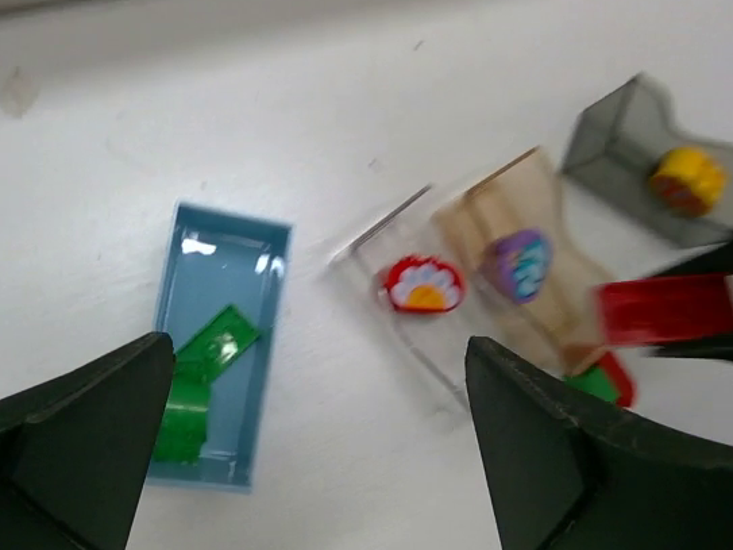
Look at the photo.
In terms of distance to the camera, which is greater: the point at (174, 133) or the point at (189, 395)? point at (174, 133)
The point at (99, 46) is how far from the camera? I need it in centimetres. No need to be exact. 38
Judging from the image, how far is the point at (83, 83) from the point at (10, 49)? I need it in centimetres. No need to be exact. 5
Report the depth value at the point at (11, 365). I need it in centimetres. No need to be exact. 34
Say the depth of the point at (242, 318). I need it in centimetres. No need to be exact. 38
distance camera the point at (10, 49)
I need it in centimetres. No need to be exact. 36
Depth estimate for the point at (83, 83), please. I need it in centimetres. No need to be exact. 37
